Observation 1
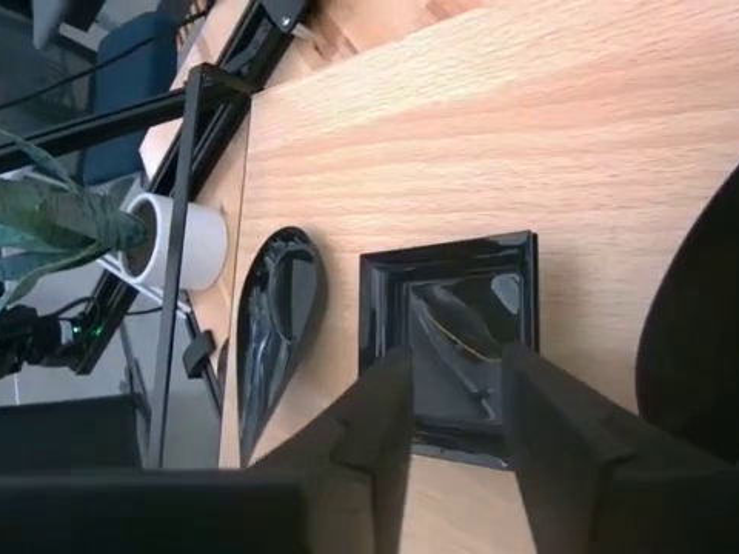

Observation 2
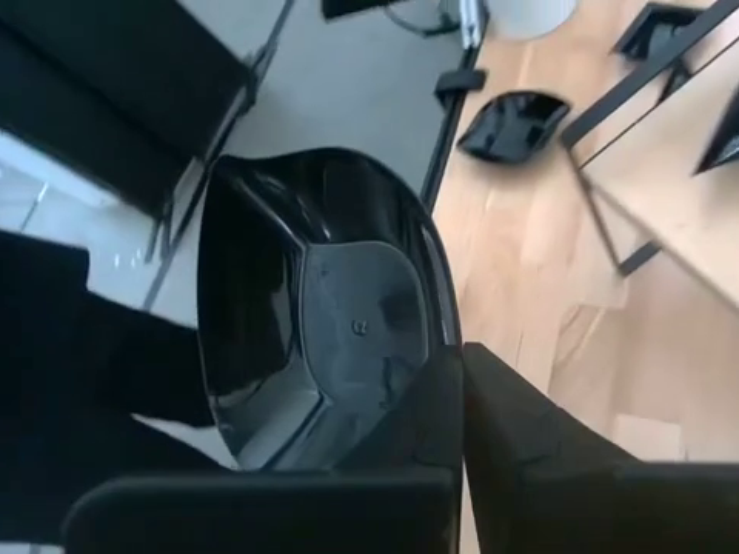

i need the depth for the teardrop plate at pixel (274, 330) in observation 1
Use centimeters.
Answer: 20.5
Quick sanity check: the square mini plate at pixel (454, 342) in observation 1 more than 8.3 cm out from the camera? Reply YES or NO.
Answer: YES
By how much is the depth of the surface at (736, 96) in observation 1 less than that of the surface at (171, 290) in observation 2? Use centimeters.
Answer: 201.4
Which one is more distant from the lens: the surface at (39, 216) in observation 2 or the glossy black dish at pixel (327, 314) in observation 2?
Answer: surface at (39, 216) in observation 2
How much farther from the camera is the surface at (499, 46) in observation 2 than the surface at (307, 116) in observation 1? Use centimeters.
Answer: 31.3
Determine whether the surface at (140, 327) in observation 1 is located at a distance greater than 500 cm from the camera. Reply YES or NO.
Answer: NO
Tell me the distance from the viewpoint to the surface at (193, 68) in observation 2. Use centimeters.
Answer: 229.5
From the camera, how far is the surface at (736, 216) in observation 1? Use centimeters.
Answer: 9.3
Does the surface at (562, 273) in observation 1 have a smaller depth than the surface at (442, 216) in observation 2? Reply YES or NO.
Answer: YES
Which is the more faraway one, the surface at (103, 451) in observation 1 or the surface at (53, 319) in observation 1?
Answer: surface at (103, 451) in observation 1
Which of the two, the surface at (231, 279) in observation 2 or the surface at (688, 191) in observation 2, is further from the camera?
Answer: surface at (688, 191) in observation 2
